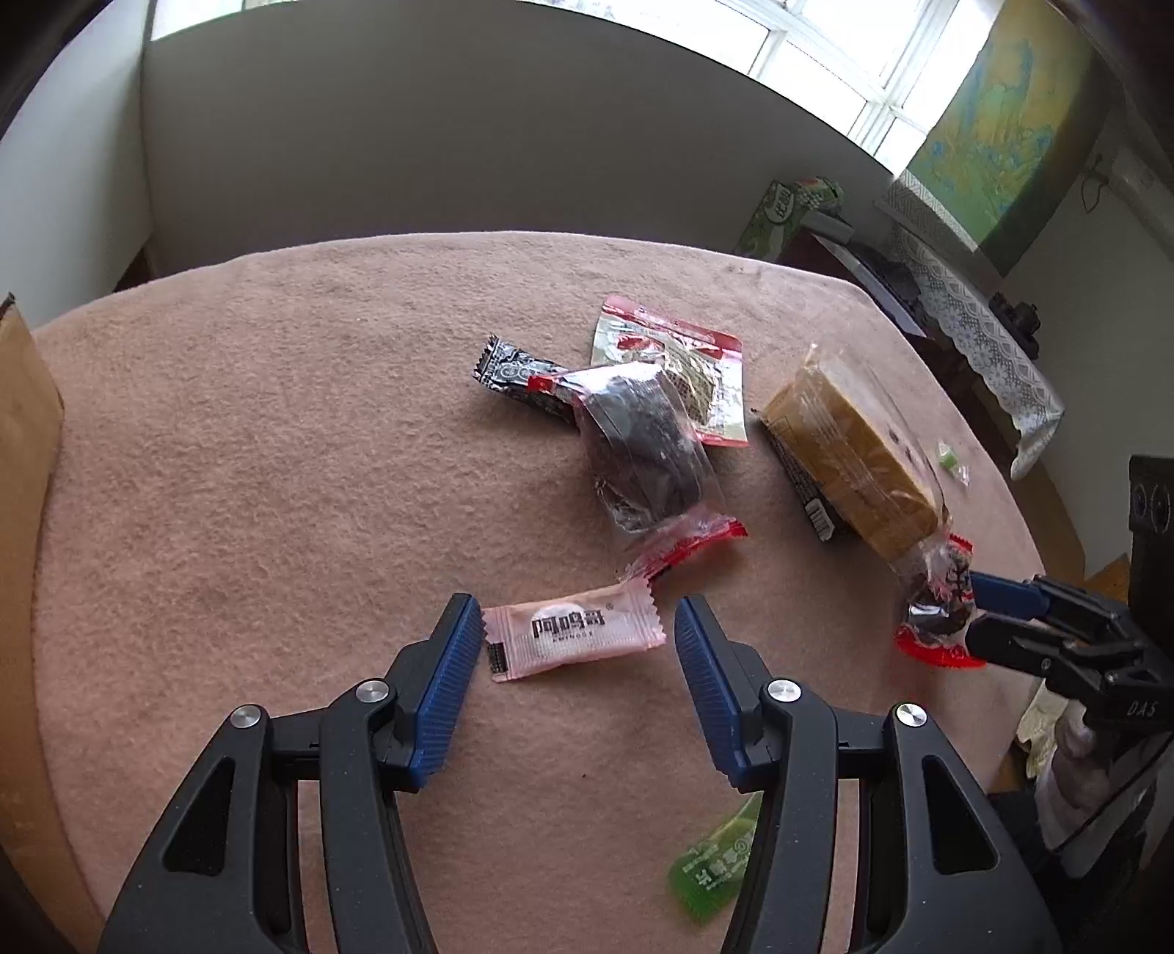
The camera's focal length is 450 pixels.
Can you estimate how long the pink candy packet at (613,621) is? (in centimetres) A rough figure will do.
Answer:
5 cm.
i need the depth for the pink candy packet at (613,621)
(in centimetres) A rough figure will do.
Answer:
12 cm.
